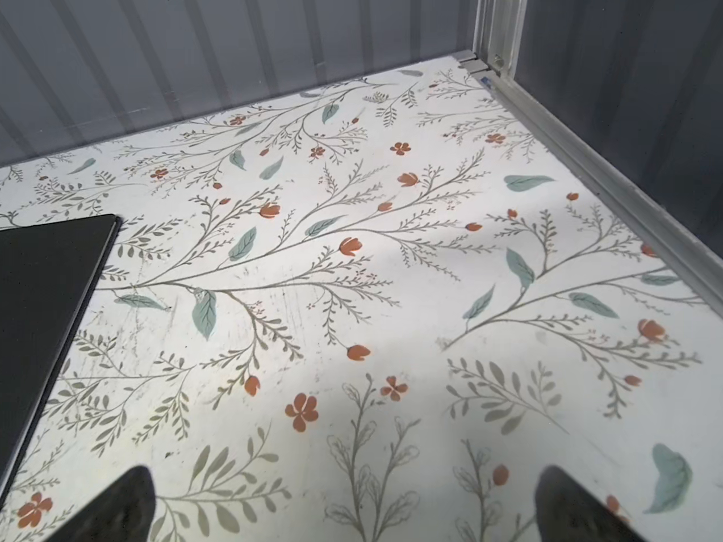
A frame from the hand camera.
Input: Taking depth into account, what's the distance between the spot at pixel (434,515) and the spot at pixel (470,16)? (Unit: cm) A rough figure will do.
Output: About 46 centimetres apart.
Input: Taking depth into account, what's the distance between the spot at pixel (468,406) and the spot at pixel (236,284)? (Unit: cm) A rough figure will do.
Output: About 15 centimetres apart.
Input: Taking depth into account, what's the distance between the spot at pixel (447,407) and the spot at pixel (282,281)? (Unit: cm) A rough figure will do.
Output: About 12 centimetres apart.
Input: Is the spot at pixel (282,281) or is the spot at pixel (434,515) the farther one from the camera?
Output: The spot at pixel (282,281) is more distant.
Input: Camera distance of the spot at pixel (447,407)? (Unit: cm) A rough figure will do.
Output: 18 centimetres or so.
